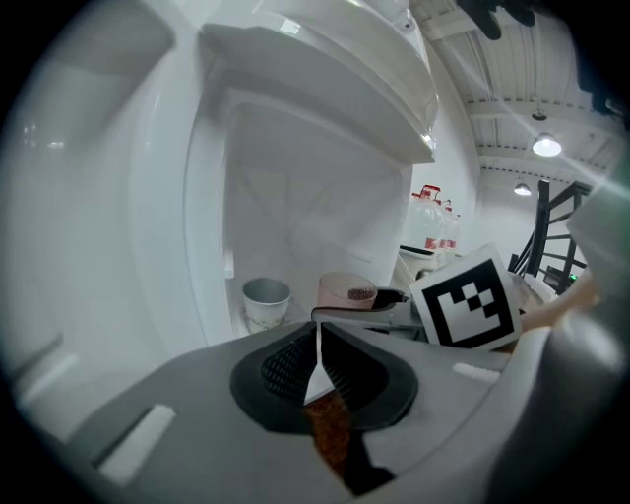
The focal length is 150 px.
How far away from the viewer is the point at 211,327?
0.370 feet

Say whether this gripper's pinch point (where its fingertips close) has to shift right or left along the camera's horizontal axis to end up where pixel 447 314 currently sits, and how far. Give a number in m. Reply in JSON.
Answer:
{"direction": "right", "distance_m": 0.076}

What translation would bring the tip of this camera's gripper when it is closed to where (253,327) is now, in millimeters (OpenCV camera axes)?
(-104, 60, 87)

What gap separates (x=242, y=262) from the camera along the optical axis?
0.265 m

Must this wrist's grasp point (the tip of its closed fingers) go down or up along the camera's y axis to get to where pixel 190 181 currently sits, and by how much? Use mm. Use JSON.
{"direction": "up", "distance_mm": 99}

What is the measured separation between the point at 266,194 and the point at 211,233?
18.1cm

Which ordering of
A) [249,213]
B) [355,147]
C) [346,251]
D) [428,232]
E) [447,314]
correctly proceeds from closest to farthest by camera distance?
1. [447,314]
2. [355,147]
3. [249,213]
4. [346,251]
5. [428,232]

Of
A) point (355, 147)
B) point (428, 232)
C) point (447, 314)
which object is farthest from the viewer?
point (428, 232)

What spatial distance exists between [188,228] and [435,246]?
38.39 inches

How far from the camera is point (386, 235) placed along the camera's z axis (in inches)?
9.10

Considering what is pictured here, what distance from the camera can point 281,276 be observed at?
32.1cm

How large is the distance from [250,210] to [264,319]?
185mm

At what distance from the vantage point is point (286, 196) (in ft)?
0.902

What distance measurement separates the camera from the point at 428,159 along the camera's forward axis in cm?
17.3

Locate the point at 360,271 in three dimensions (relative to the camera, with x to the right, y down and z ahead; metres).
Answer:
(0.084, 0.038, 0.280)

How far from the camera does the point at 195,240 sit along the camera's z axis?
0.088m

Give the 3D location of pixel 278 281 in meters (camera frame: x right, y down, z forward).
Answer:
(-0.066, 0.049, 0.240)

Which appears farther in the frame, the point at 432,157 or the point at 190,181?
the point at 432,157

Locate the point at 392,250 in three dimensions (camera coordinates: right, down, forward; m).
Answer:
(0.128, -0.002, 0.238)

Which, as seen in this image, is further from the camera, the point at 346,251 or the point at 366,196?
the point at 346,251

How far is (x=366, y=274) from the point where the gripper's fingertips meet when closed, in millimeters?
180

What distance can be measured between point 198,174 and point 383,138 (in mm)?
195

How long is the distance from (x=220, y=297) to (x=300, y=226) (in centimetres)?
22.2

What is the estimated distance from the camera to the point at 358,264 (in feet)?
0.925

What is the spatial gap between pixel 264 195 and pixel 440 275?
0.274 meters

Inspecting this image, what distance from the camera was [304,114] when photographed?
10.1cm

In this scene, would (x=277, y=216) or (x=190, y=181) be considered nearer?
(x=190, y=181)
